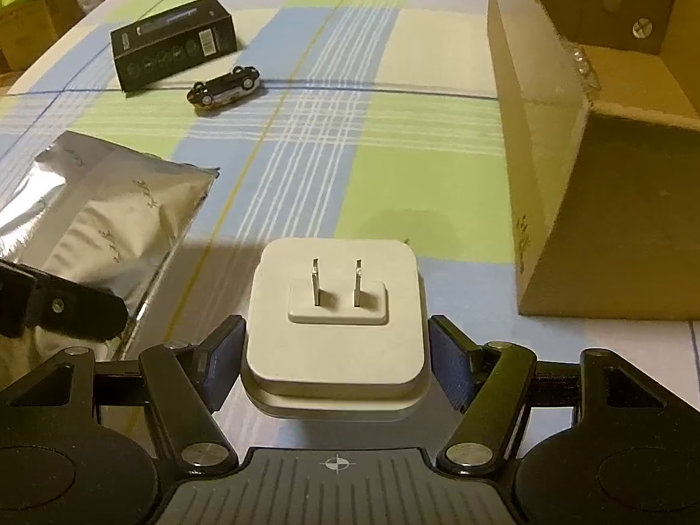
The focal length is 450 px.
camera to the cardboard box @ (667, 192) distance pls
(Unit: cm) Roughly is fine.
roughly 14 centimeters

For a two-finger grasp, how wide is the white power adapter @ (335, 320) (cm)? Roughly is fine.
roughly 5 centimeters

Camera-to-black box @ (171, 41) range (cm)? Roughly is fine.
roughly 41 centimeters

